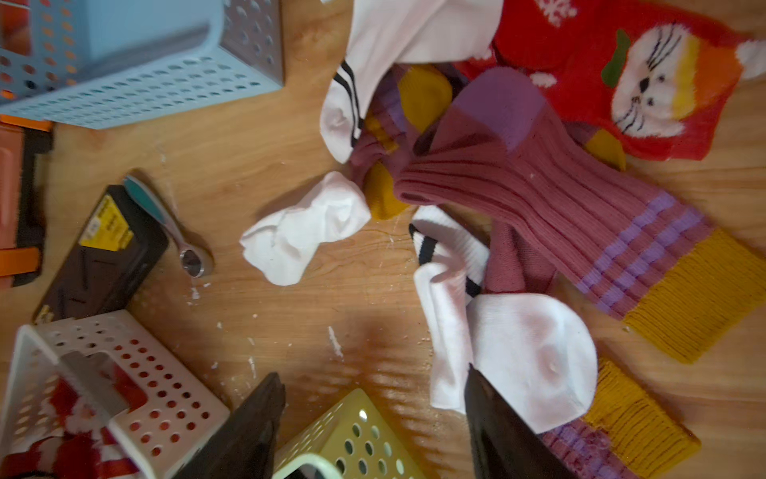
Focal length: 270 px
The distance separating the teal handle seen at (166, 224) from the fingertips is 31.4 centimetres.
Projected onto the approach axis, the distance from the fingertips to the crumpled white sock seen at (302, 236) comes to 14.0 centimetres.
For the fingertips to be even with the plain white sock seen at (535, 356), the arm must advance 5.9 centimetres.
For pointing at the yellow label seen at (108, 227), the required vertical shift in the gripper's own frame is down.
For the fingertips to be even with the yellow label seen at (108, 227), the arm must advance 20.7 centimetres.
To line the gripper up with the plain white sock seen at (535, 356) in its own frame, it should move 10.1 centimetres to the right and 5.4 centimetres down.
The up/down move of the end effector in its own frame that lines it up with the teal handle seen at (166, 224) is 3.6 centimetres down.
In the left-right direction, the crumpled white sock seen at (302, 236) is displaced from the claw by 6.3 centimetres to the left.
